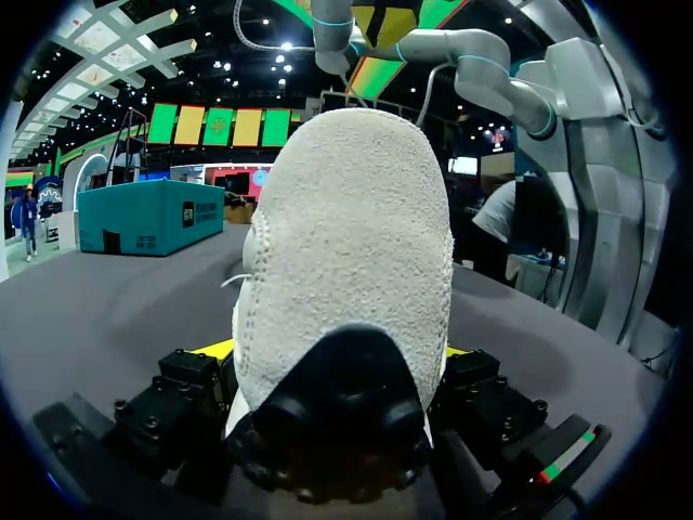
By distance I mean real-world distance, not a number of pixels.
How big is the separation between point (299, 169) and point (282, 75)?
5.96 meters

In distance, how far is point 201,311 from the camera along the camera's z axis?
182 millimetres

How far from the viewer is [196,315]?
173 millimetres

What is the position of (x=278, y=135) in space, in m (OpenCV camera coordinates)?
(-1.346, -2.773, 4.519)

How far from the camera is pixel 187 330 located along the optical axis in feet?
0.48

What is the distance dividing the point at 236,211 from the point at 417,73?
4.53m

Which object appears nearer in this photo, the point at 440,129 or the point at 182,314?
the point at 182,314

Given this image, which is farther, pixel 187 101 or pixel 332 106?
pixel 187 101

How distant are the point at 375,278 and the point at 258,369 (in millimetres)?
38

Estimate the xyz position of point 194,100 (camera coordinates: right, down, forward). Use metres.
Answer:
(-3.500, -3.856, 3.719)

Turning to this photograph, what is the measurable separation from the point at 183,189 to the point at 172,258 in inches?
5.92

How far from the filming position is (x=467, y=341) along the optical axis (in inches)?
6.60

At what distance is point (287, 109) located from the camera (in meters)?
4.36

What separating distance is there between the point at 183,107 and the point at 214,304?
20.643 ft

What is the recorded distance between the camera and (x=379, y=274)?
0.181ft

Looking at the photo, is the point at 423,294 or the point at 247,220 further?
the point at 247,220

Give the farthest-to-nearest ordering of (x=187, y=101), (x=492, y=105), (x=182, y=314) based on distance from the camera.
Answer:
(x=187, y=101)
(x=492, y=105)
(x=182, y=314)

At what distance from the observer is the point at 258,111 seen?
4225 mm

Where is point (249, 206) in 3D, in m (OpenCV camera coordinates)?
(-1.435, -0.851, 3.443)

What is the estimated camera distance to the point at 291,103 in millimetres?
4320

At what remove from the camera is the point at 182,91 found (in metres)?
3.50

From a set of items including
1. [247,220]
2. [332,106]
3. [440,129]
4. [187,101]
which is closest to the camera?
[332,106]

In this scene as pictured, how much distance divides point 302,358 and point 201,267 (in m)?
0.33
